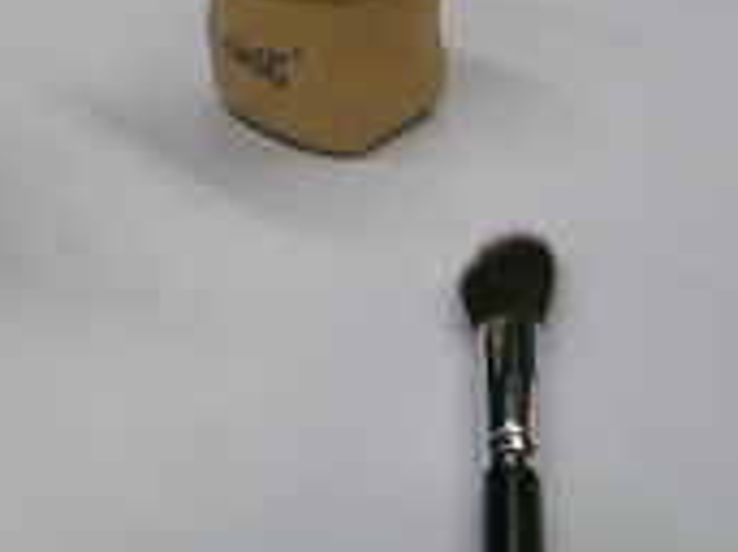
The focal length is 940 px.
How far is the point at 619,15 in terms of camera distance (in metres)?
0.392

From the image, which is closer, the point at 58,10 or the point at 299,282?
the point at 299,282

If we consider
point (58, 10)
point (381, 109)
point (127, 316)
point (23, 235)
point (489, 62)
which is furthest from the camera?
point (58, 10)

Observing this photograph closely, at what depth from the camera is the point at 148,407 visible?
230 mm

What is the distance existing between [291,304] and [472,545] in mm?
86

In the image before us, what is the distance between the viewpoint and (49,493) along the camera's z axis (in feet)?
0.689

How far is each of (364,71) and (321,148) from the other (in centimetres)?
3.3

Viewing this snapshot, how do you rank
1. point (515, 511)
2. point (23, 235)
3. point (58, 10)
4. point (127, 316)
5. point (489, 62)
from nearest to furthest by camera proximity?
point (515, 511) < point (127, 316) < point (23, 235) < point (489, 62) < point (58, 10)

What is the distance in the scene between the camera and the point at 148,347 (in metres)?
0.246

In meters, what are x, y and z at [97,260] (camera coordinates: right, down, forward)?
(-0.081, -0.004, 0.274)

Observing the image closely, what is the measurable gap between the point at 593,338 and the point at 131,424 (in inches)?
4.60

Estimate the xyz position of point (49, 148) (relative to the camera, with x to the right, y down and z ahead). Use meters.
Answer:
(-0.115, -0.046, 0.326)

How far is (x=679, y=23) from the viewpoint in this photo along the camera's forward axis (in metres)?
0.386

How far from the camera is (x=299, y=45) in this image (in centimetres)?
29.0

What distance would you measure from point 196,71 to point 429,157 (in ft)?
0.370

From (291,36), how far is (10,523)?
0.164m

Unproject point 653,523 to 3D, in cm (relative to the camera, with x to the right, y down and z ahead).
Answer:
(5.7, 5.0, 20.3)

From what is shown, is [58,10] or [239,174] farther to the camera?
[58,10]

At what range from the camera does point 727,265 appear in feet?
0.877

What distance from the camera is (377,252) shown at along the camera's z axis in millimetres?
275

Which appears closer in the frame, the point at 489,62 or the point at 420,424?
the point at 420,424

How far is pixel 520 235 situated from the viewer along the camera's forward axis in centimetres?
25.1

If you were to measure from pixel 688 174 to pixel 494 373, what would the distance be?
12.1 cm
